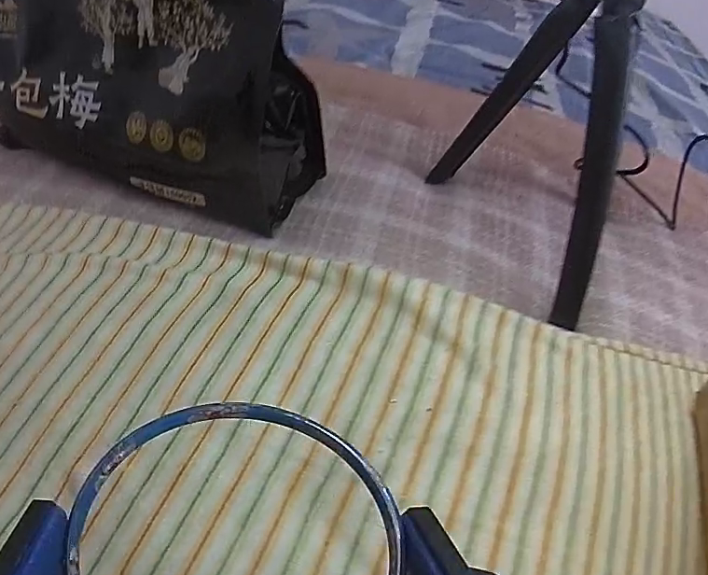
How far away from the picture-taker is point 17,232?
25.8cm

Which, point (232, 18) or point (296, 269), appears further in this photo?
point (296, 269)

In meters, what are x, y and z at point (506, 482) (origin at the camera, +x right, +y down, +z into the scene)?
(0.059, 0.069, 0.200)

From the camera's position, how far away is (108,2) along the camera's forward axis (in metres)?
0.243

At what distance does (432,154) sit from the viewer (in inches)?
14.53

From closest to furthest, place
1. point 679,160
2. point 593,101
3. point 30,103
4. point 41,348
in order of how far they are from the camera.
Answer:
point 41,348, point 593,101, point 30,103, point 679,160

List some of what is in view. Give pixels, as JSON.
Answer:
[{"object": "thin blue bangle", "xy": [231, 410]}]

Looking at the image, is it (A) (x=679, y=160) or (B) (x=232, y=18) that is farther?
(A) (x=679, y=160)

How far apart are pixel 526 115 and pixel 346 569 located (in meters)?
0.386

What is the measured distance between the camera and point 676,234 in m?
0.358

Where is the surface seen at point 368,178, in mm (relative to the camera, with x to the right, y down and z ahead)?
(10, -64, 336)

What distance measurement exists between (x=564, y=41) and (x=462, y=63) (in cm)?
33.0

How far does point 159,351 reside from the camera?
219 millimetres

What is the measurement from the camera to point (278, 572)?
0.536ft

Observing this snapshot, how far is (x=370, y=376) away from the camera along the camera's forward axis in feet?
0.738

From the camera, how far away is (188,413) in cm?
12.4

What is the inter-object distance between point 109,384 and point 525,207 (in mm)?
259

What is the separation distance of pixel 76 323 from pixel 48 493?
80 mm
